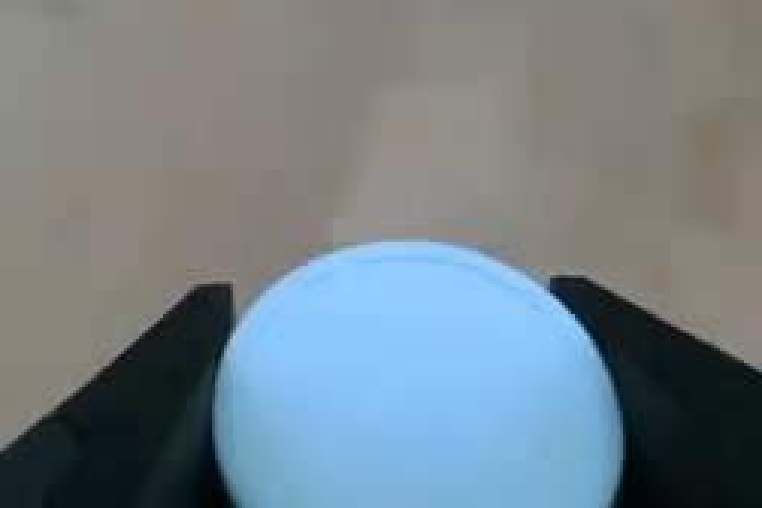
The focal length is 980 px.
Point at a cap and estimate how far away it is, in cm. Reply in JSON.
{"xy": [249, 446], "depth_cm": 7.8}
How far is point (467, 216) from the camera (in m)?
0.27
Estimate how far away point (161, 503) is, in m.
0.07
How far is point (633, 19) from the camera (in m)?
0.34
